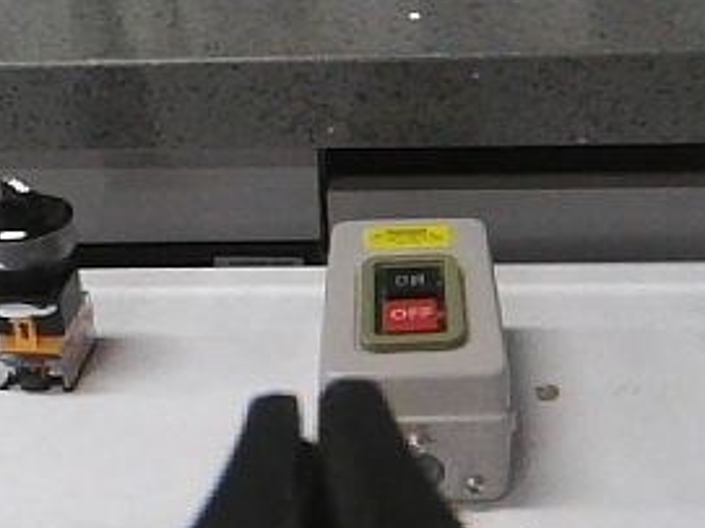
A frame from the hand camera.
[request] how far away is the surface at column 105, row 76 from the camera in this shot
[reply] Roughly 49.8 cm from the viewpoint.
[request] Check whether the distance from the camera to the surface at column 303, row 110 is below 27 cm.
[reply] No
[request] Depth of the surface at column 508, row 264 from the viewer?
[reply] About 53.7 cm.
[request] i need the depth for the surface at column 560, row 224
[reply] Roughly 53.4 cm from the viewpoint.
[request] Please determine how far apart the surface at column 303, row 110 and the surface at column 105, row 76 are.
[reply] About 7.9 cm, straight-line.
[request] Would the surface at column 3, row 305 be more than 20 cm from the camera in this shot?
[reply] Yes
